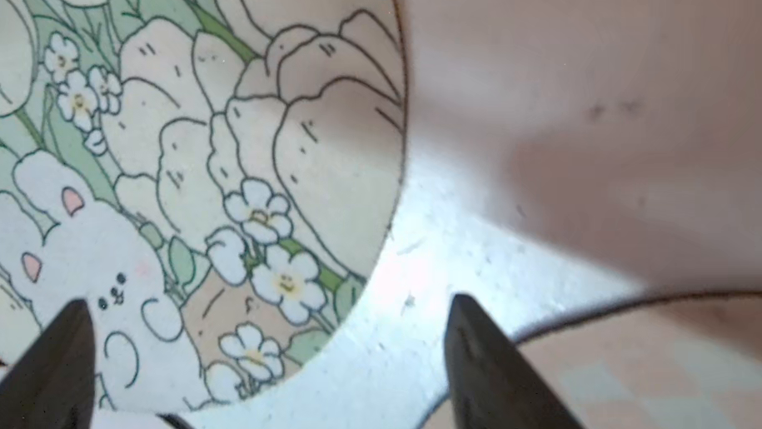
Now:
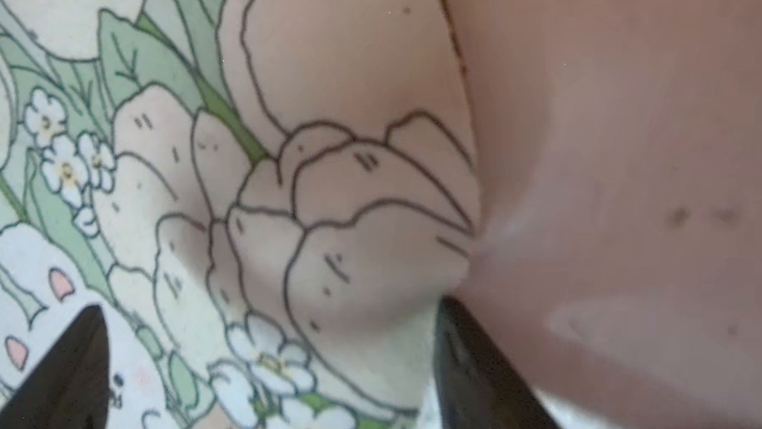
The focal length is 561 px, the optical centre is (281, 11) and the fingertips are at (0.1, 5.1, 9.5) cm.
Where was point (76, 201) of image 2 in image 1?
[86, 125]
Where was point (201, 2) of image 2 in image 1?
out of view
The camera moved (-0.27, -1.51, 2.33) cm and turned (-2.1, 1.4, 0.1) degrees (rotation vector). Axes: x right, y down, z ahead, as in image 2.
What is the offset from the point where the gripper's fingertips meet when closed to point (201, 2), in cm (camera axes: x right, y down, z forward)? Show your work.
Match in image 1: out of view, so can't triangulate
Depth by eye ~ 10.2 cm
Right of the camera = (x - centre x) * depth / focal length = (201 - 281) * 10.2 / 561 = -1.5 cm
Down from the camera = (y - centre y) * depth / focal length = (2 - 11) * 10.2 / 561 = -0.2 cm
Offset = (right, down, depth) - fingertips = (-1.5, -0.2, 10.2) - (0.1, 5.1, 9.5) = (-1.6, -5.3, 0.7) cm
Between the fingers? no
